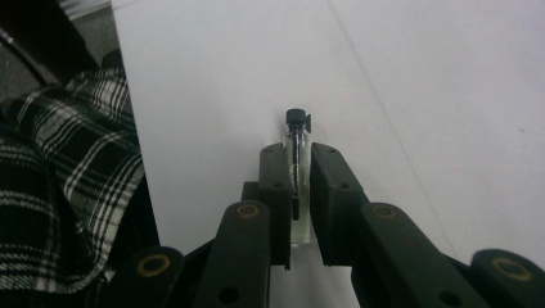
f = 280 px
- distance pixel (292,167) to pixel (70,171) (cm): 15.2
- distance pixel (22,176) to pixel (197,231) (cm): 10.2
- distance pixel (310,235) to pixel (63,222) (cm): 14.3
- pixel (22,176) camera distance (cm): 14.2
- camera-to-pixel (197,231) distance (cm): 11.5
